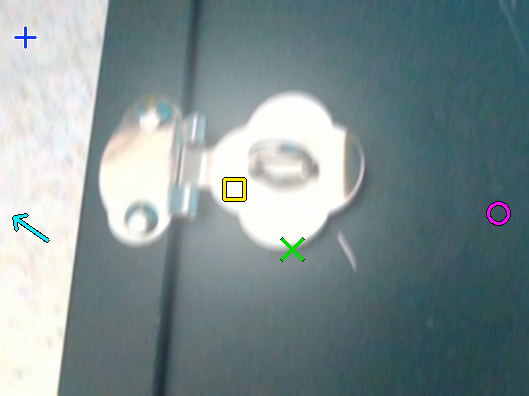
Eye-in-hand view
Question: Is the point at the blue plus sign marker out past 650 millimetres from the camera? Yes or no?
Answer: No

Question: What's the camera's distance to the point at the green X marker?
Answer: 78 millimetres

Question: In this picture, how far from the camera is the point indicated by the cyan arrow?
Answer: 267 millimetres

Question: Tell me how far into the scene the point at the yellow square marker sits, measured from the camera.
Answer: 80 millimetres

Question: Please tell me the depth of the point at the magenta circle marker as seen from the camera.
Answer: 71 millimetres

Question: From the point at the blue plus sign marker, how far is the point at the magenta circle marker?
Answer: 291 millimetres

